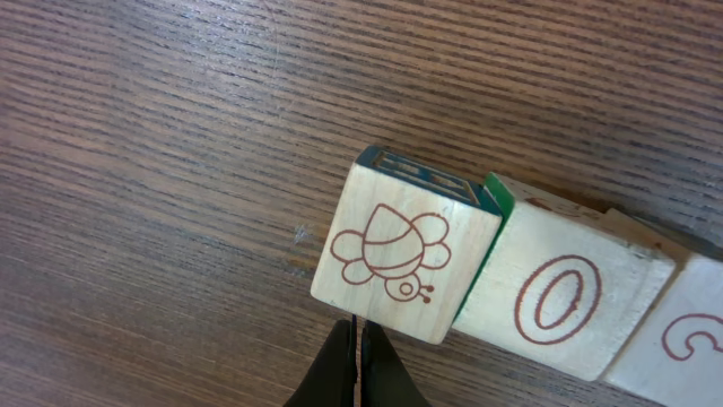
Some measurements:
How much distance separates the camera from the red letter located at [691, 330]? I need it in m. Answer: 0.066 meters
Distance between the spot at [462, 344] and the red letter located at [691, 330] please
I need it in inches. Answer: 2.1 inches
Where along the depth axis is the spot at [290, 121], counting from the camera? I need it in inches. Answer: 3.9 inches
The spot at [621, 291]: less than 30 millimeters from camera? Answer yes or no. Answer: no
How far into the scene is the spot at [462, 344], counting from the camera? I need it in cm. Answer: 10.7 centimeters
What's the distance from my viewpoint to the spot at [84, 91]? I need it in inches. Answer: 4.2 inches
